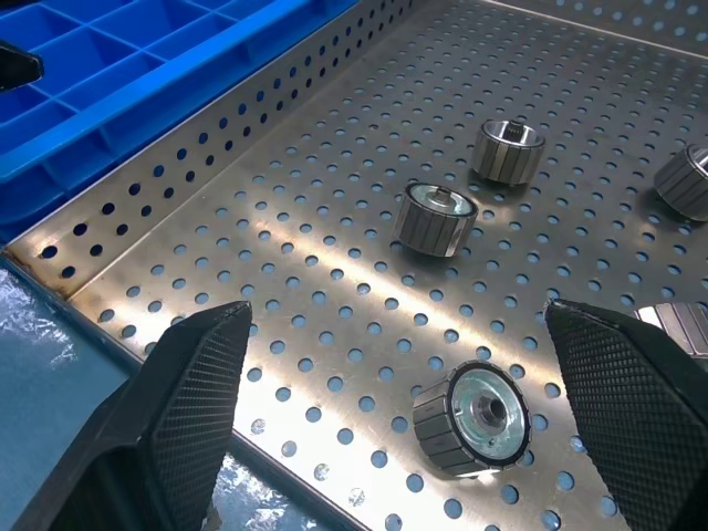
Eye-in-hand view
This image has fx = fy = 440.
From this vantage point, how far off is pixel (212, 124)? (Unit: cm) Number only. 24.0
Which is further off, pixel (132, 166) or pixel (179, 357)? pixel (132, 166)
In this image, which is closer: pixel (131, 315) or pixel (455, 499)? pixel (455, 499)
